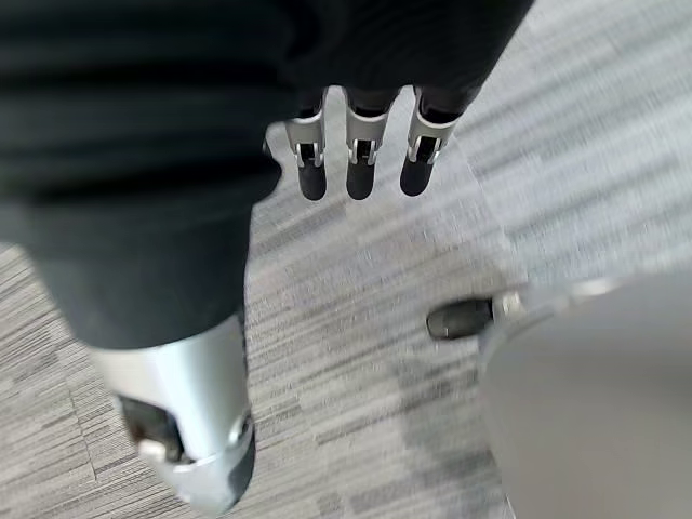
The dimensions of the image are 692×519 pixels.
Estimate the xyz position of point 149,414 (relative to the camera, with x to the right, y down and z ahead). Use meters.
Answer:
(-0.043, 0.033, 0.075)

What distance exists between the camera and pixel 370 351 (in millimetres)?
563

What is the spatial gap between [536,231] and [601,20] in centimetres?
39.8

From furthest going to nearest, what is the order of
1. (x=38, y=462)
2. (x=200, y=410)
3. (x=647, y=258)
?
1. (x=38, y=462)
2. (x=647, y=258)
3. (x=200, y=410)

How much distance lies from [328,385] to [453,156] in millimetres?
459

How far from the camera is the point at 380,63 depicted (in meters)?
0.065

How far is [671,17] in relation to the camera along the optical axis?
1.735 ft

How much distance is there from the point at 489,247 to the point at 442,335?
0.561 ft

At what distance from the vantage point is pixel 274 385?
585 millimetres

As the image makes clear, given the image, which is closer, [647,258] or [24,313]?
[647,258]

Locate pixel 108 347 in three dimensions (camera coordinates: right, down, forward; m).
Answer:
(-0.048, 0.016, 0.069)

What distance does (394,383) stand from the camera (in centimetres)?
55.0

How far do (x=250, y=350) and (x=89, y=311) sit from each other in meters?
0.566

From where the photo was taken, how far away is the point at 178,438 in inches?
3.08

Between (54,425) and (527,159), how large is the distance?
1065 millimetres

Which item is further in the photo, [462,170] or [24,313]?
[24,313]

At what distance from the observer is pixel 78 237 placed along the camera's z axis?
2.17 inches

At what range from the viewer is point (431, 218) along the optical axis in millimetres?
571

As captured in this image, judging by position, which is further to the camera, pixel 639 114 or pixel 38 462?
pixel 38 462

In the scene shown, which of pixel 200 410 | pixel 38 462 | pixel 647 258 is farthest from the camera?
pixel 38 462

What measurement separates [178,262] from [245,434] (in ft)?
0.178

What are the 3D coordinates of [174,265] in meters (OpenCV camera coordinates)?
(-0.032, -0.001, 0.064)

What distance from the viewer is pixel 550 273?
0.530m
